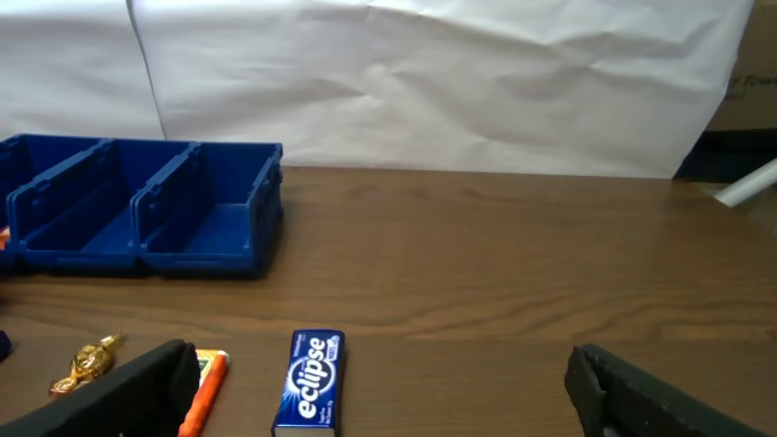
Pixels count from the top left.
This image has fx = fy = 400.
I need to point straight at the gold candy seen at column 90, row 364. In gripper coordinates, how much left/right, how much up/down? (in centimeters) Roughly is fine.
To line the gripper up with the gold candy seen at column 90, row 364 in its own frame, it should move 21 centimeters left and 14 centimeters down.
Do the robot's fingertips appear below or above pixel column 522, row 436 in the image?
The robot's fingertips appear above pixel column 522, row 436 in the image.
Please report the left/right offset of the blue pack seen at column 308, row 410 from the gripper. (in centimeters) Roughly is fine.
For the blue pack seen at column 308, row 410: 5 centimeters left.
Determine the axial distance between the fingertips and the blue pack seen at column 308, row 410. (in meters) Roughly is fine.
Something like 0.08 meters.
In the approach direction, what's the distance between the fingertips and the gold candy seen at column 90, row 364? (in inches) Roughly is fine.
About 5 inches along the axis.
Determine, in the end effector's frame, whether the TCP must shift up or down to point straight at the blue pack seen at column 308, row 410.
To aim directly at the blue pack seen at column 308, row 410, the end effector must shift, in its own frame, down.
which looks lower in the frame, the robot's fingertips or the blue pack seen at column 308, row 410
In the frame, the blue pack seen at column 308, row 410 appears lower than the robot's fingertips.
